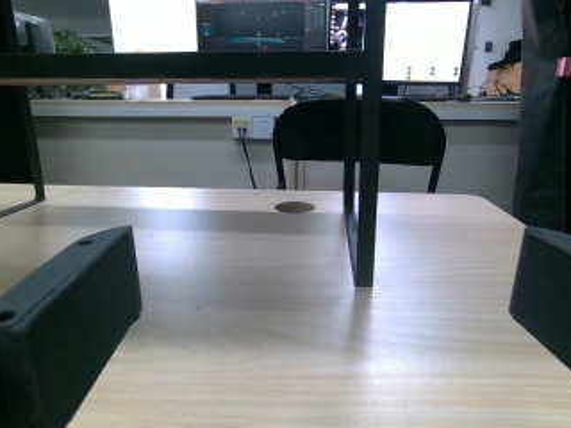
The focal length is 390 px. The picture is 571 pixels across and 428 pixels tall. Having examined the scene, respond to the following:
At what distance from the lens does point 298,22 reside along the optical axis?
5.685 ft

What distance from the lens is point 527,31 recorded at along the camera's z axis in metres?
1.204

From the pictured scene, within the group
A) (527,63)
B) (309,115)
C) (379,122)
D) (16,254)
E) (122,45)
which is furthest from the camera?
(122,45)

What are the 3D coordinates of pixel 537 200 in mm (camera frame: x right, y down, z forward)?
(788, -42, 1200)

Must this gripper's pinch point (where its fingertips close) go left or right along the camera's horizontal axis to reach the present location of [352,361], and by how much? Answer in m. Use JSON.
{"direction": "right", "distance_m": 0.026}

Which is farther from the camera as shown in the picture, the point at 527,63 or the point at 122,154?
the point at 122,154

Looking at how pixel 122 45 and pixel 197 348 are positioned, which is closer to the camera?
pixel 197 348

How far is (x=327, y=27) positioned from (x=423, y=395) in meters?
1.800

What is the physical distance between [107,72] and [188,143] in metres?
1.211

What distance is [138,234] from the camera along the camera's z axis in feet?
1.268

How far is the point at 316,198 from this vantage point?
0.533m

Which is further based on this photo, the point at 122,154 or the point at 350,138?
the point at 122,154

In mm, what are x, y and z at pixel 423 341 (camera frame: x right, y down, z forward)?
(80, 74, 225)

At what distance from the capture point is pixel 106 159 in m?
1.499

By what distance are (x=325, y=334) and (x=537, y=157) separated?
1228 mm

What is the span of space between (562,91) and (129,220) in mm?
1251

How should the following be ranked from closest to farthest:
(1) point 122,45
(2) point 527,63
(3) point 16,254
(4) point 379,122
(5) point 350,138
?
(4) point 379,122 < (3) point 16,254 < (5) point 350,138 < (2) point 527,63 < (1) point 122,45

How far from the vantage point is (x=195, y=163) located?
1.462 m

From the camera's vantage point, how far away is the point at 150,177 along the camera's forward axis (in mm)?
1498

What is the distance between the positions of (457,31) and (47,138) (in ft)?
5.655

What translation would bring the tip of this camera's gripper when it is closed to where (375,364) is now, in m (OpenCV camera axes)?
(0.038, 0.074, 0.093)

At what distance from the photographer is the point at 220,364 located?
204 mm

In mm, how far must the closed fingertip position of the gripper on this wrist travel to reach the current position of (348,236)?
279

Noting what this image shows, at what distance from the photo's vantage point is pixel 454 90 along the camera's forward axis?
172.3 centimetres

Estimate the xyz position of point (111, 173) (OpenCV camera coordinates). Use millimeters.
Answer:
(-677, -156, 1513)

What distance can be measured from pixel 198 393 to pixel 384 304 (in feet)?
0.456

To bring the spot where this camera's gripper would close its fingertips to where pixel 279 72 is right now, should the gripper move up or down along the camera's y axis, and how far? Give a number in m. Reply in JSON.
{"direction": "up", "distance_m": 0.098}
